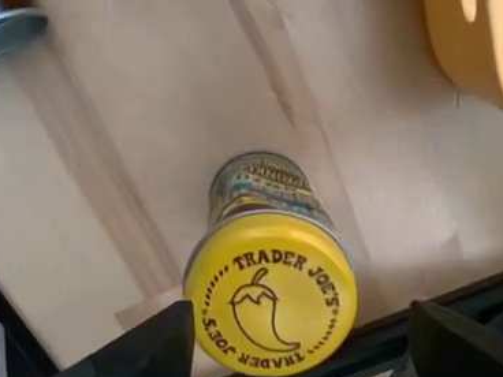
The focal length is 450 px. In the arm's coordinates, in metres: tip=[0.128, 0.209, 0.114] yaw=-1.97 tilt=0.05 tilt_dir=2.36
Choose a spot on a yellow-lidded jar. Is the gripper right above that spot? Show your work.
Yellow-lidded jar: at (269, 295)
Spot straight below the gripper: (306, 308)
Gap right in the picture ≈ -0.010 m
Gap up in the picture ≈ 0.003 m
Picture right, in the arm's axes = (cos(yaw), sin(yaw)) = (cos(-1.97), sin(-1.97)) = (-0.389, -0.921)
Picture up, in the arm's axes = (-sin(yaw), cos(yaw)) = (0.921, -0.389)
Move = gap right * picture right + gap up * picture up = -0.010 * (-0.389, -0.921) + 0.003 * (0.921, -0.389) = (0.007, 0.008) m
New position = tip + move = (0.128, 0.209) + (0.007, 0.008) = (0.135, 0.217) m
Distance to move = sqrt(0.007^2 + 0.008^2) = 0.011 m
Lined up (within 0.02 m)? 0.011 < 0.02, so yes
